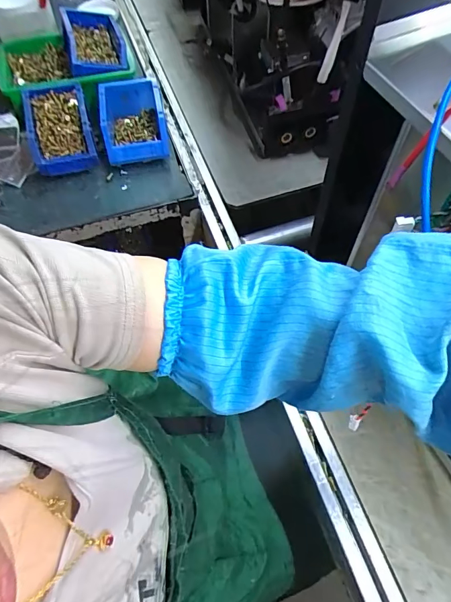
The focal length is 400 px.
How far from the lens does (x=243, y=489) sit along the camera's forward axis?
0.621 meters

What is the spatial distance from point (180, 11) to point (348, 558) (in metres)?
1.162

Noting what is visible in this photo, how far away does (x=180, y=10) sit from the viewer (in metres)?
0.994

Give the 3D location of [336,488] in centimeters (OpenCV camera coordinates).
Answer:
(13.6, 22.9, 49.2)

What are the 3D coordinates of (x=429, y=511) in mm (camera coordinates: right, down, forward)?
(240, 247, 472)

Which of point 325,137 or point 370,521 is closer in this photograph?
point 370,521

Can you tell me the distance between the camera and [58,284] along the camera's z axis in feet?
0.753

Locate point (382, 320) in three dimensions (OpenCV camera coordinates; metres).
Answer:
(0.086, 0.010, 0.221)

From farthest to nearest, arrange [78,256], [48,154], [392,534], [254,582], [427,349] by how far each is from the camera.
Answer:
[48,154], [254,582], [392,534], [78,256], [427,349]

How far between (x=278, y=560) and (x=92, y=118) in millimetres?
772

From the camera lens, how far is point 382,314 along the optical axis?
22.2 centimetres

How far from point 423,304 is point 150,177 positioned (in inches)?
23.01

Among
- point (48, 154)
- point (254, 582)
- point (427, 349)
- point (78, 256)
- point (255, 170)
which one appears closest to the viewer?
point (427, 349)

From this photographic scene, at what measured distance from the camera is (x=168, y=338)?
0.828 feet

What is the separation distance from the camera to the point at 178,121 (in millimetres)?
822

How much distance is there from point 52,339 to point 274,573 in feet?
1.653

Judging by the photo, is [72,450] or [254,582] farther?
[254,582]

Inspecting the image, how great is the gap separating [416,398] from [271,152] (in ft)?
2.086

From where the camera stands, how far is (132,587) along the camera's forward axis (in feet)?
0.841

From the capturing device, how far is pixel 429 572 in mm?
442

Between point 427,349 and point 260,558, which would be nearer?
point 427,349

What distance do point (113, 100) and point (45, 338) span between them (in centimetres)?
65.2

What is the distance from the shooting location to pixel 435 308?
22.5 cm
